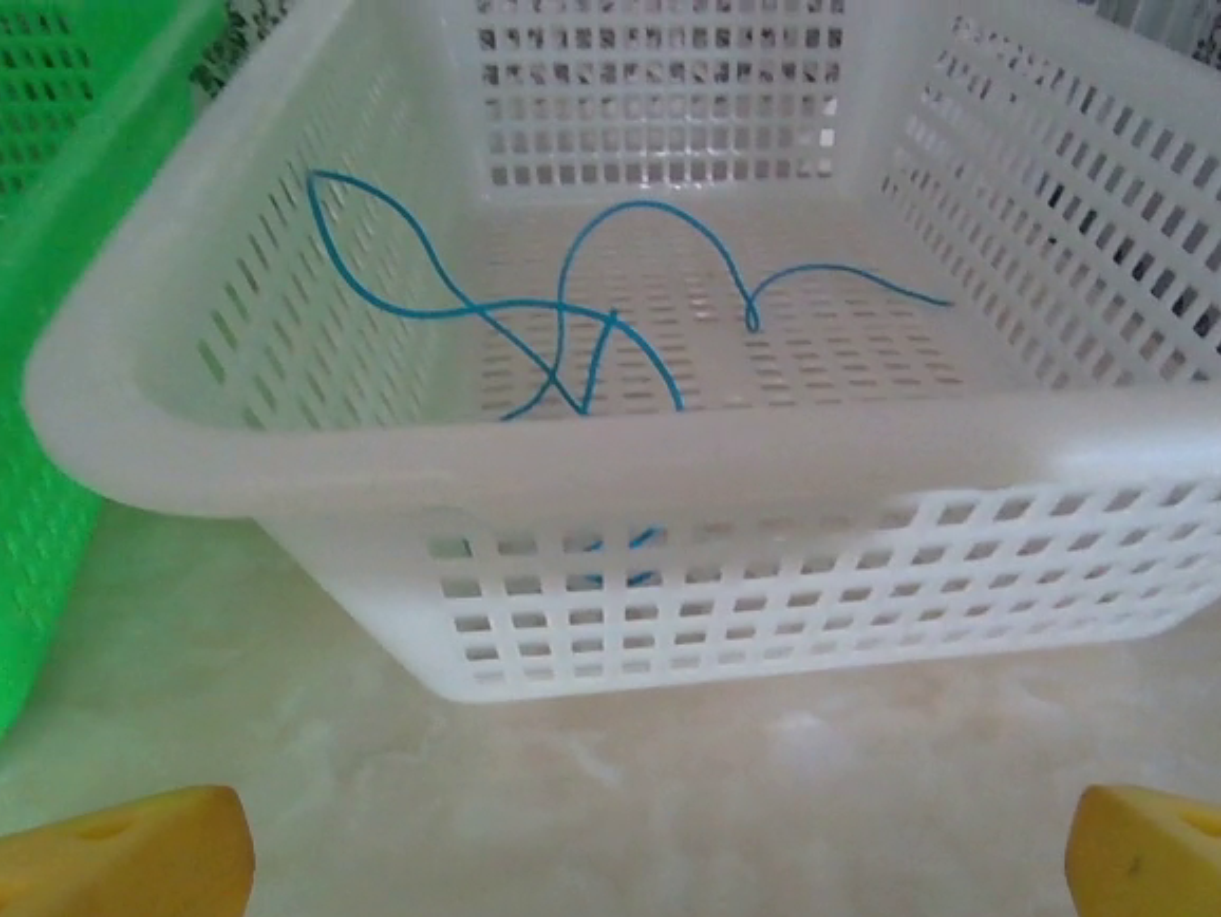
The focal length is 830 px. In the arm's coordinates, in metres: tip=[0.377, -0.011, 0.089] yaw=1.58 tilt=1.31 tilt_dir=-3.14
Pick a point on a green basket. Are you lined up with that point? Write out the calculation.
Green basket: at (94, 51)
Spot straight below the gripper: below the image
Offset right in the image ≈ -0.231 m
Offset up in the image ≈ 0.336 m
Image right, in the arm's axes = (cos(yaw), sin(yaw)) = (cos(1.58), sin(1.58)) = (-0.009, 1.000)
Image up, in the arm's axes = (-sin(yaw), cos(yaw)) = (-1.000, -0.009)
Move = offset right × image right + offset up × image up = -0.231 × (-0.009, 1.000) + 0.336 × (-1.000, -0.009) = (-0.334, -0.234) m
Target = tip + move = (0.377, -0.011) + (-0.334, -0.234) = (0.043, -0.245) m
Distance to move = √((-0.334)² + (-0.234)²) = 0.408 m
Lined up (within 0.02 m)? 0.408 ≥ 0.02, so no
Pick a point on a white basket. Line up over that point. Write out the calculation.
White basket: at (1000, 474)
Spot straight below the gripper: below the image
Offset right in the image ≈ 0.043 m
Offset up in the image ≈ 0.036 m
Image right, in the arm's axes = (cos(yaw), sin(yaw)) = (cos(1.58), sin(1.58)) = (-0.009, 1.000)
Image up, in the arm's axes = (-sin(yaw), cos(yaw)) = (-1.000, -0.009)
Move = offset right × image right + offset up × image up = 0.043 × (-0.009, 1.000) + 0.036 × (-1.000, -0.009) = (-0.036, 0.043) m
Target = tip + move = (0.377, -0.011) + (-0.036, 0.043) = (0.341, 0.032) m
Distance to move = √((-0.036)² + 0.043²) = 0.056 m
Lined up to begin with (within 0.02 m)? 0.056 ≥ 0.02, so no
